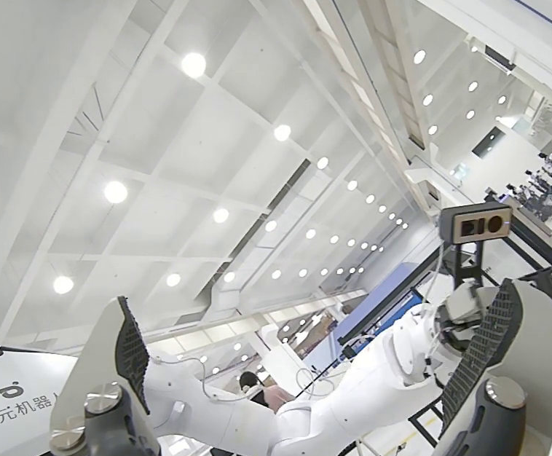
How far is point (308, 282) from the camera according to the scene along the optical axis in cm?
677.4

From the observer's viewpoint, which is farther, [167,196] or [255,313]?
[255,313]

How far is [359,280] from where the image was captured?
21.439 ft

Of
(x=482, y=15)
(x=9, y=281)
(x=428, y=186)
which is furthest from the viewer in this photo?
(x=428, y=186)

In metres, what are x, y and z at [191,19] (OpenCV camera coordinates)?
(-0.795, -1.853, 3.491)

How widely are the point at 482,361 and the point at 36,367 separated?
45.7 cm

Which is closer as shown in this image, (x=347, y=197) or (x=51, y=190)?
(x=51, y=190)

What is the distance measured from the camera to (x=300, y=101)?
486.9 centimetres

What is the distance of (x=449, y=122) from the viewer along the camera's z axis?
584.2 centimetres

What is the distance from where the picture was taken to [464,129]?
228.04 inches

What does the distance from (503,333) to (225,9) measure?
4140 mm

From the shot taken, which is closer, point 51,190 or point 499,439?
point 499,439

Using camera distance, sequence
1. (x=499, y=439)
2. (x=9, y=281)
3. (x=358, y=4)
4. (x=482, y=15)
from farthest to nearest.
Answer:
(x=358, y=4)
(x=9, y=281)
(x=482, y=15)
(x=499, y=439)

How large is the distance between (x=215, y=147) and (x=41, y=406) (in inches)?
168.81

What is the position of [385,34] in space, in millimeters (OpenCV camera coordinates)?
(1308, -2396, 4629)

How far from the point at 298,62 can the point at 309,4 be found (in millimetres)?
675

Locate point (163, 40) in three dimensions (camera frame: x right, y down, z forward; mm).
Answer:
(-986, -1556, 3271)

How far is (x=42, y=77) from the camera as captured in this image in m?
3.026

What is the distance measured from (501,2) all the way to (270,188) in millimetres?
3504

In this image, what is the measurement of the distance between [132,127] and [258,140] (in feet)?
5.149

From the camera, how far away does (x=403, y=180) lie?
661.6 centimetres

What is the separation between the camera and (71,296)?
4.393 m

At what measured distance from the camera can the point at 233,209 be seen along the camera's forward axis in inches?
206.45
